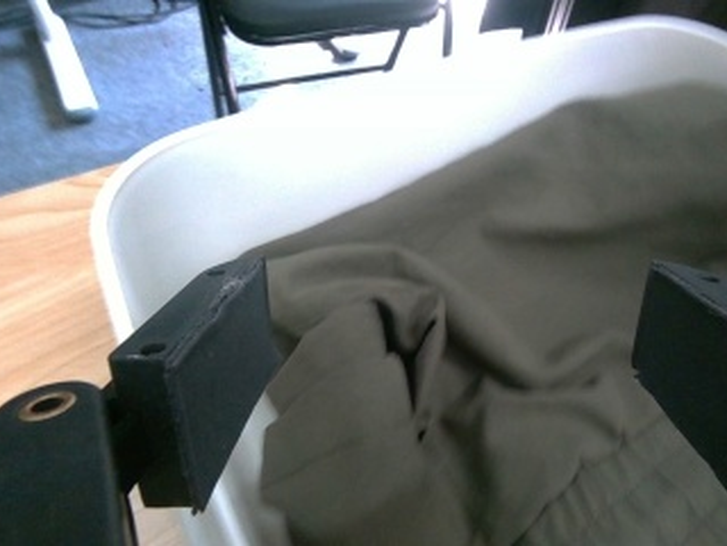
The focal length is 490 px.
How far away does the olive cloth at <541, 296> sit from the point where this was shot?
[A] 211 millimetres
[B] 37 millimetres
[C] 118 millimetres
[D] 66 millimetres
A
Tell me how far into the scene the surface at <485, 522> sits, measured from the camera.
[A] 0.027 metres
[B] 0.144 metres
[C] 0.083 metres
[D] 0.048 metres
B
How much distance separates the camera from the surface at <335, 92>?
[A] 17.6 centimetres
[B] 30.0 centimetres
A
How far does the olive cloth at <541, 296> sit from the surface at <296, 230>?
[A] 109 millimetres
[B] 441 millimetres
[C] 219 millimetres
A
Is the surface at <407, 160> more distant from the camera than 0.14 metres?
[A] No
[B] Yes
B
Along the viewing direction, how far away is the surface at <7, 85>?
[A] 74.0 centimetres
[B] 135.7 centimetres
B
